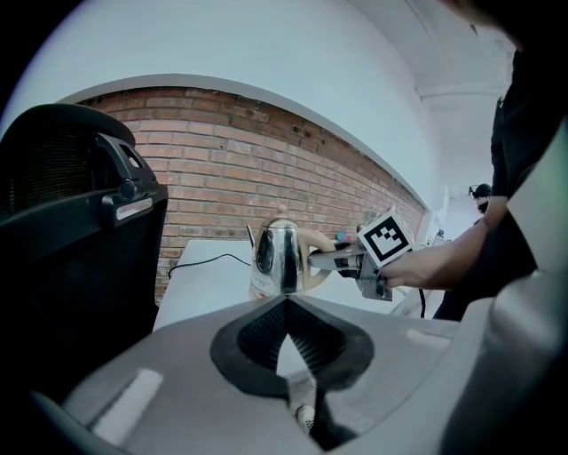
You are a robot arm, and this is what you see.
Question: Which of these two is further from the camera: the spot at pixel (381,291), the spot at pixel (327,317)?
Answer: The spot at pixel (381,291)

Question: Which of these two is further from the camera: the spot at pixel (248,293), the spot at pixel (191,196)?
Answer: The spot at pixel (191,196)

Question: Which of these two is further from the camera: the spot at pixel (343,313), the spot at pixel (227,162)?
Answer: The spot at pixel (227,162)

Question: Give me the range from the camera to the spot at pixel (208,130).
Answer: 0.463 metres

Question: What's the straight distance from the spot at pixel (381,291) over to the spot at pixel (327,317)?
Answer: 0.217 metres

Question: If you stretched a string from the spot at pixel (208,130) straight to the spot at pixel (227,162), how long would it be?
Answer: 0.175 metres

